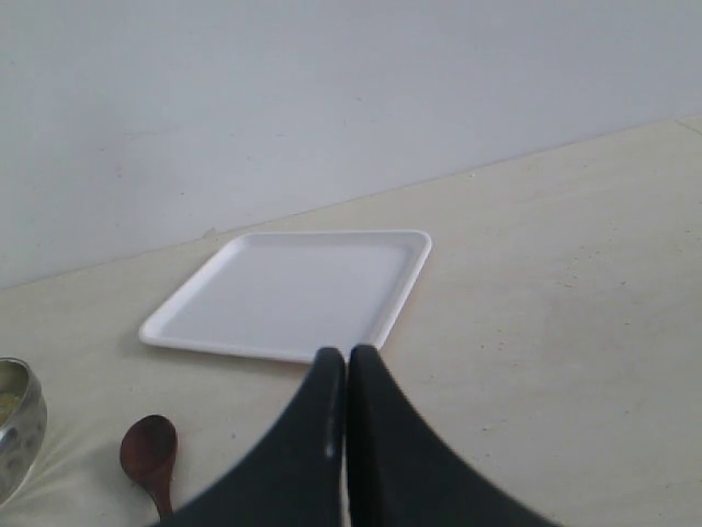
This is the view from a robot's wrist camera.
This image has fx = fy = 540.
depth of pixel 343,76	24.3 inches.
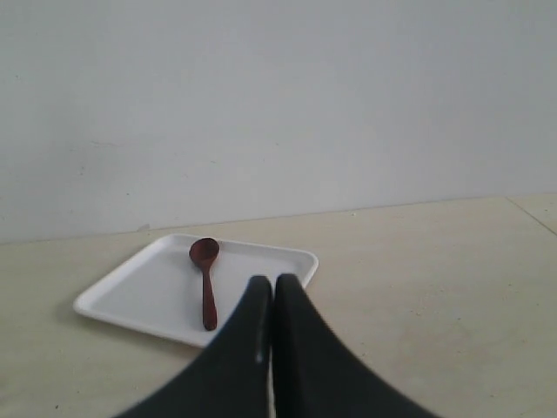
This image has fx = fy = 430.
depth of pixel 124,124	25.4 inches.
